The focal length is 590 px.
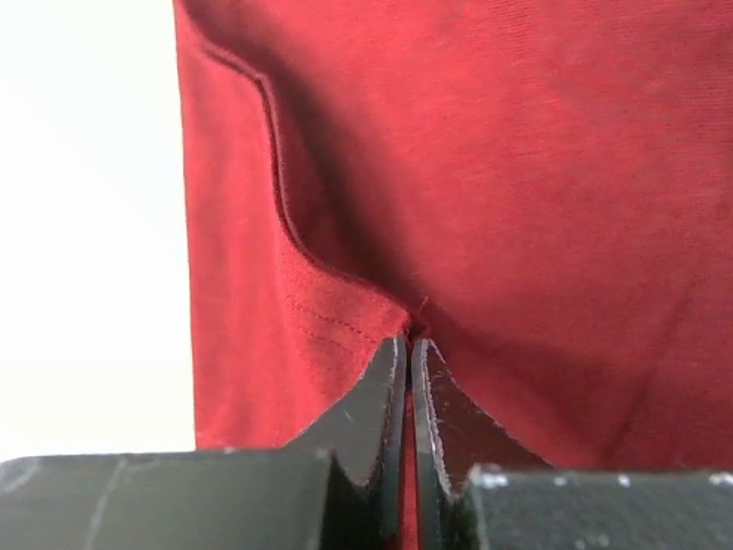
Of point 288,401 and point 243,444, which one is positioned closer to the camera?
point 288,401

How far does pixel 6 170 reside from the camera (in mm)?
379

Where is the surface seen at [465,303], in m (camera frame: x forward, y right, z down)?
(0.157, 0.027, 0.008)

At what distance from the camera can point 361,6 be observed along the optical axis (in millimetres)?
161

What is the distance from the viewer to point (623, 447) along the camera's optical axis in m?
0.136

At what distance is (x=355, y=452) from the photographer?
0.077 m

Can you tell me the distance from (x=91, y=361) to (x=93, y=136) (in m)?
0.140

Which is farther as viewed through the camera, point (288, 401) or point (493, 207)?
point (288, 401)

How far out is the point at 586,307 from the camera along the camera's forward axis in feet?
0.442

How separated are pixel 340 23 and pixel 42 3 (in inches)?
8.09

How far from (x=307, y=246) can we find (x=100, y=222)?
0.170 metres

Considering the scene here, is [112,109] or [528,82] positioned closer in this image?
[528,82]

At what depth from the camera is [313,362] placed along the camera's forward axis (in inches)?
7.63

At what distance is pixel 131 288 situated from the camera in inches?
11.82

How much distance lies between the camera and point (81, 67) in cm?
28.4

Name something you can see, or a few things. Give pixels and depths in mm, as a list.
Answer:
- maroon cloth [553,137]: 133 mm

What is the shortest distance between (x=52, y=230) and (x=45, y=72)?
0.293 ft

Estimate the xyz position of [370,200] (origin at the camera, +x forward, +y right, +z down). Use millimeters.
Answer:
(173, 1, -22)
